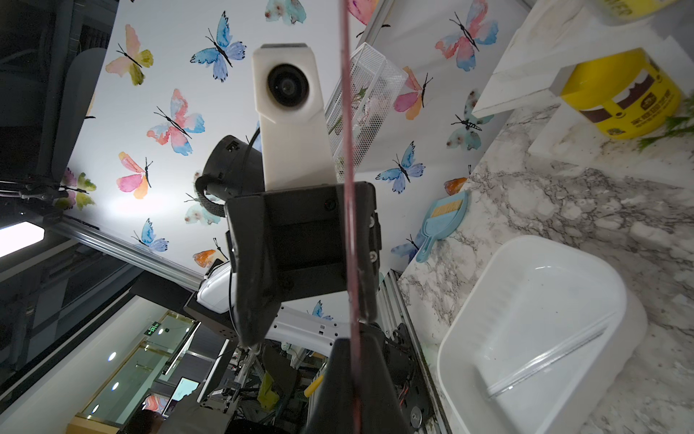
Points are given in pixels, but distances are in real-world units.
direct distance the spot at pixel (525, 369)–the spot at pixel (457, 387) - 0.093 metres
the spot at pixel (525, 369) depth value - 0.322 metres
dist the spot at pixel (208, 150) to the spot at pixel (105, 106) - 0.254 metres
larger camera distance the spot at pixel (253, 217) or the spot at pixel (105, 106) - the spot at pixel (105, 106)
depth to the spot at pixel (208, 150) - 0.655 metres
